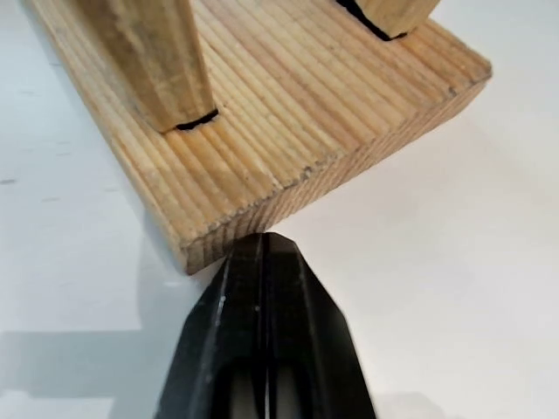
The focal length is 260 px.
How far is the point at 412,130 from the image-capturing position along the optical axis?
0.361 ft

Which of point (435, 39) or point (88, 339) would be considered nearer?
point (88, 339)

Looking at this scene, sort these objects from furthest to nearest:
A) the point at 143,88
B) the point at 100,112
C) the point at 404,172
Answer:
the point at 404,172 → the point at 100,112 → the point at 143,88

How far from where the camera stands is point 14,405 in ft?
0.232

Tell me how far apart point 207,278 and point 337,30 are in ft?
0.379

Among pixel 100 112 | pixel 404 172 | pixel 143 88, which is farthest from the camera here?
pixel 404 172

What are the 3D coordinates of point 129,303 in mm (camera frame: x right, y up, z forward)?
(-46, -26, 86)

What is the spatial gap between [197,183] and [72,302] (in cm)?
5.6

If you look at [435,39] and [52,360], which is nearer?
[52,360]

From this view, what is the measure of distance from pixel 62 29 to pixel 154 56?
0.270ft

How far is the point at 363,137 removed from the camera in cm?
9.3

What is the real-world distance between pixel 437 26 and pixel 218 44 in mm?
95

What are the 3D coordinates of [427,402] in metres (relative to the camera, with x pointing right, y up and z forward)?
(0.049, -0.056, 0.083)

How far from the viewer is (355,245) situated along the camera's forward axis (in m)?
0.099

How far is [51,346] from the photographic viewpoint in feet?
0.260

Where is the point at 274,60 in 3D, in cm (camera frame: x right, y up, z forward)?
(0.1, 6.4, 10.4)

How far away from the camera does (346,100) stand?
9.8cm

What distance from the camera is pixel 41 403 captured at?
0.238 ft

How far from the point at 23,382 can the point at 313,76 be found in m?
0.138

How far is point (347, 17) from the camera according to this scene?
0.118 metres

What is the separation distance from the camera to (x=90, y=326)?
0.083m

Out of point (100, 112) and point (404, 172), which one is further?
point (404, 172)
